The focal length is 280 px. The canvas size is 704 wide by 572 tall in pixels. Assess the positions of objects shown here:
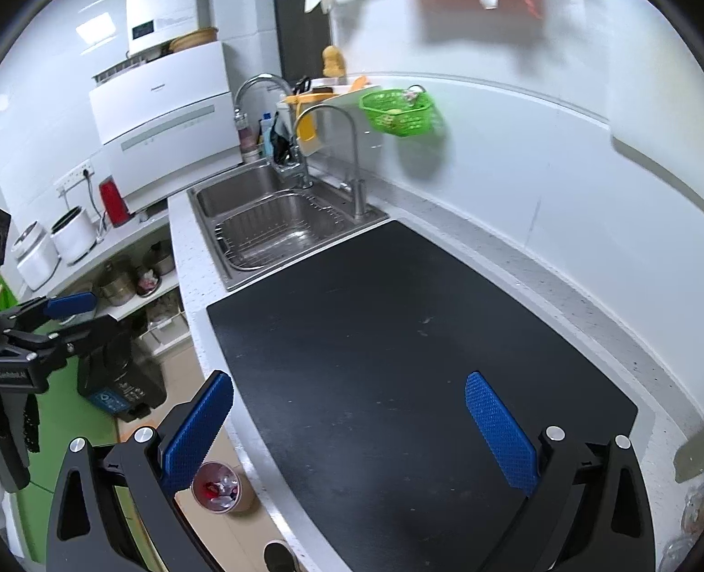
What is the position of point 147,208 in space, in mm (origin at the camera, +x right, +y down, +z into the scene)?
(-883, -343, 937)

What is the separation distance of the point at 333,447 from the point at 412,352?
169mm

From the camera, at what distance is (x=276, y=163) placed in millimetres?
1007

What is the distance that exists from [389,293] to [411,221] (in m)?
0.24

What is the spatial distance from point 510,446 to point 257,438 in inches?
12.32

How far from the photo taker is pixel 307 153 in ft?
1.91

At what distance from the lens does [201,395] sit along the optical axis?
0.276 ft

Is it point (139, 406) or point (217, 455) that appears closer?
point (217, 455)

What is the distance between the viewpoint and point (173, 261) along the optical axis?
1.23 m

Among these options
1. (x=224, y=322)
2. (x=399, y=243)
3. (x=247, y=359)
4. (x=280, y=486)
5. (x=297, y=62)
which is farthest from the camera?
(x=297, y=62)

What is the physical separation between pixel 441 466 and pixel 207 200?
1.14 metres

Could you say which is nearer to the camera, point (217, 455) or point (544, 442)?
point (544, 442)

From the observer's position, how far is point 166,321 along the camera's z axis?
125.5cm

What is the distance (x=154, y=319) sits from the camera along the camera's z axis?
125.0 centimetres

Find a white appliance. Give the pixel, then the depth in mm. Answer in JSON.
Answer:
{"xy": [165, 124], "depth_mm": 736}

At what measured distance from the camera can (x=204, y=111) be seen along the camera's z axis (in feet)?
2.63

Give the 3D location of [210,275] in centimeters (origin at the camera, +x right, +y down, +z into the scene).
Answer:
(-29.6, -2.4, 53.3)

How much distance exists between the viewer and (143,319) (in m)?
1.27
